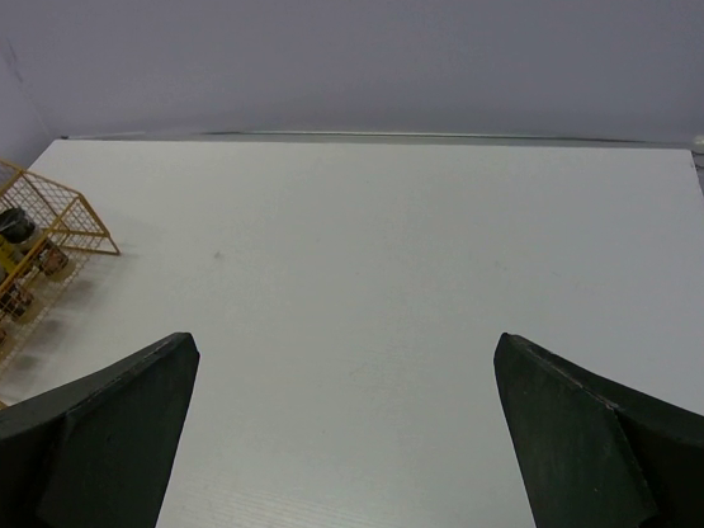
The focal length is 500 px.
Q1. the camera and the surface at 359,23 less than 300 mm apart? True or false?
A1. False

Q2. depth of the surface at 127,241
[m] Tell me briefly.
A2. The distance from the camera to the surface at 127,241 is 0.74 m.

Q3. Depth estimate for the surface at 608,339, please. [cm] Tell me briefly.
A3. Relative to the camera, the surface at 608,339 sits at a depth of 52 cm.

